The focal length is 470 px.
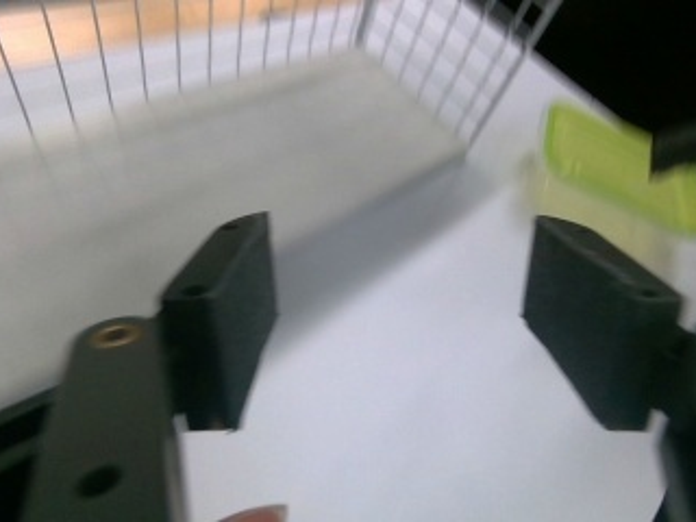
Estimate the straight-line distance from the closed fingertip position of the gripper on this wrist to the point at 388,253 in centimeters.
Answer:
23.5

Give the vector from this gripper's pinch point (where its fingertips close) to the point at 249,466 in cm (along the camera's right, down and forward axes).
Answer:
(-6.0, 10.9, 13.3)

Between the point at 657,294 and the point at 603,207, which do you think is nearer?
the point at 657,294

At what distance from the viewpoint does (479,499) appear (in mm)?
259

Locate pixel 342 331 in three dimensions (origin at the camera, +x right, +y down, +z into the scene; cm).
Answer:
(-0.3, 4.4, 29.7)

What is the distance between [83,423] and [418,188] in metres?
0.350

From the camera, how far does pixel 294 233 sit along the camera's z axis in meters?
0.312

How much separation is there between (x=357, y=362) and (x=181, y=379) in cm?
21.4

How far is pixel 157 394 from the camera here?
63 millimetres

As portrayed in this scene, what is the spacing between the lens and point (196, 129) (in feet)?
1.114

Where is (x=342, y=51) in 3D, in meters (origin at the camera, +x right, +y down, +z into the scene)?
(-0.005, -0.201, 0.451)

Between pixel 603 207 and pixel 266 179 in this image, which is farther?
pixel 603 207

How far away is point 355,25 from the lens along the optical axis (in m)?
0.483

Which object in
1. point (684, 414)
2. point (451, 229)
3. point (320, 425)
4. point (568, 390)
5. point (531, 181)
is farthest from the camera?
point (531, 181)

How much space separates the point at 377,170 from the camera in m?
0.365

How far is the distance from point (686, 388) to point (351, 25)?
1.618 ft

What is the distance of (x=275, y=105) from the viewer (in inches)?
14.80

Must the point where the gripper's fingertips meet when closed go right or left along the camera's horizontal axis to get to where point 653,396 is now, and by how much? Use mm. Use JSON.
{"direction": "right", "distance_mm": 40}

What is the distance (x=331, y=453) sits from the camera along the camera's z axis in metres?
0.254

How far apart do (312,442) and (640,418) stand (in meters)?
0.204

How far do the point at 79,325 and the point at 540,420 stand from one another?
0.274m

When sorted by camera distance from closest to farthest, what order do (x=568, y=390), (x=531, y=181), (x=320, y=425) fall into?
(x=320, y=425) → (x=568, y=390) → (x=531, y=181)

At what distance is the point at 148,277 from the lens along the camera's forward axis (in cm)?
26.8

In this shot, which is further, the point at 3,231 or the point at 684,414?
the point at 3,231

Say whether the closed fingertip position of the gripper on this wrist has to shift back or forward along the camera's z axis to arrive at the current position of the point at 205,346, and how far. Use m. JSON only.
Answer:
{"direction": "back", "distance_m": 0.028}

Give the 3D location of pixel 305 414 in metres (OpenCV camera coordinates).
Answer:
(-0.023, 0.085, 0.262)

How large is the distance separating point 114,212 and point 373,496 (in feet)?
0.718
